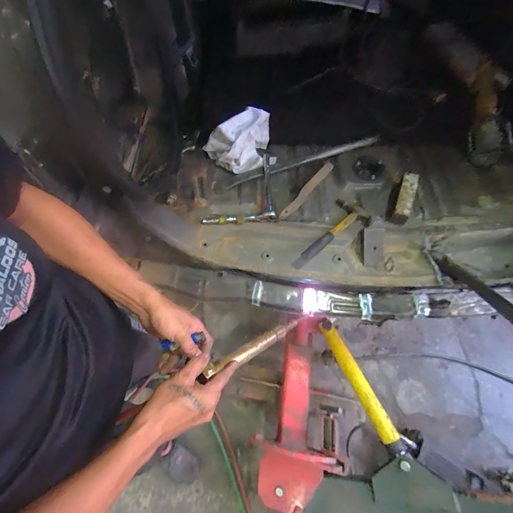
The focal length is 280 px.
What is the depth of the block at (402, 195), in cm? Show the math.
Edge pixels: (410, 172), (395, 224)
True size ≈ 14.5 cm
Size in pixels = sqrt((410 - 395)^2 + (224 - 172)^2) = 54 px
Depth = focal length * true size / size in pixels = 280 * 14.5 / 54 = 75.2 cm
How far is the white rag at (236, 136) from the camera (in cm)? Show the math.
Edge pixels: (248, 106), (248, 172)
True size ≈ 19.3 cm
Size in pixels = 172 - 106 = 66 px
Depth = focal length * true size / size in pixels = 280 * 19.3 / 66 = 81.9 cm
